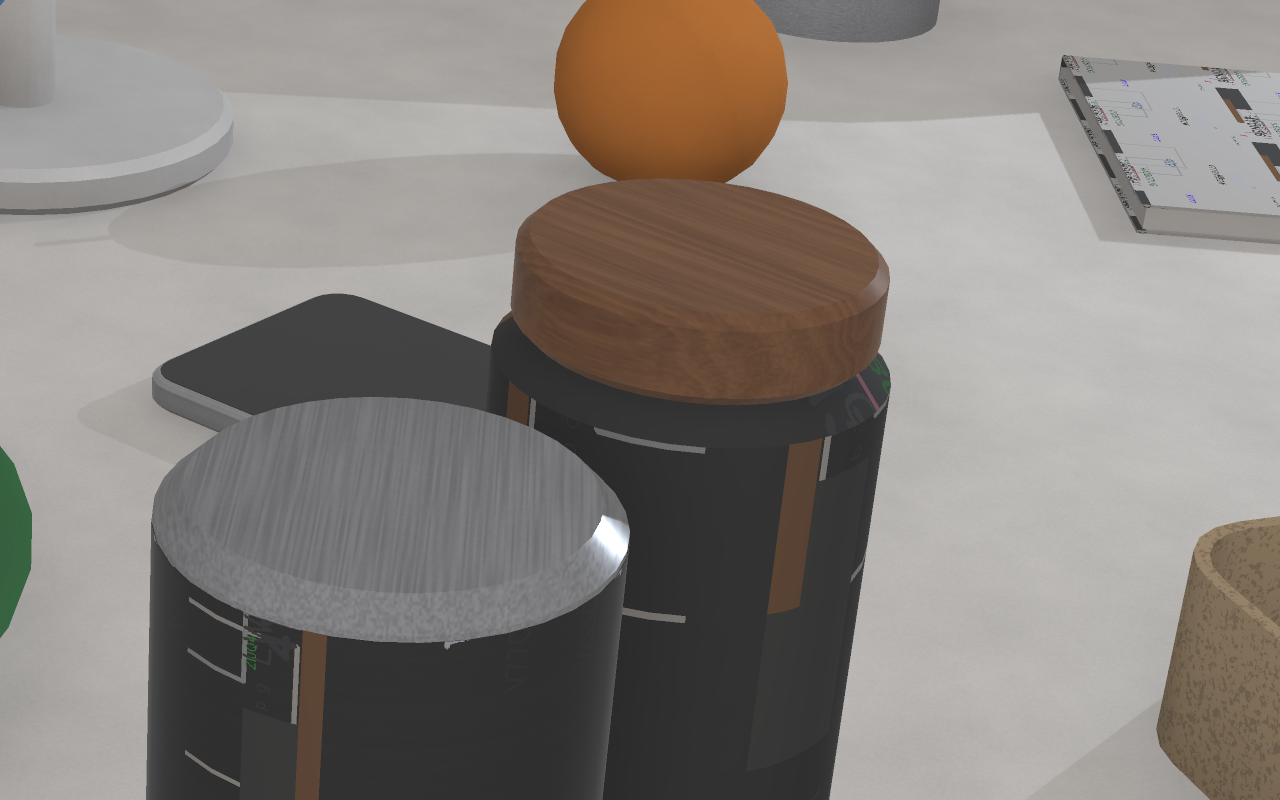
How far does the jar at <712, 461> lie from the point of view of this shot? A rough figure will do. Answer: 40 cm
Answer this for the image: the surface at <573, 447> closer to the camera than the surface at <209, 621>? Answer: no
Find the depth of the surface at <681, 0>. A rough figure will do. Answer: 79 cm
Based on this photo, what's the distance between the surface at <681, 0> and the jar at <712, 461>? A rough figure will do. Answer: 41 cm
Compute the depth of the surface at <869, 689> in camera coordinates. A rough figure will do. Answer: 57 cm
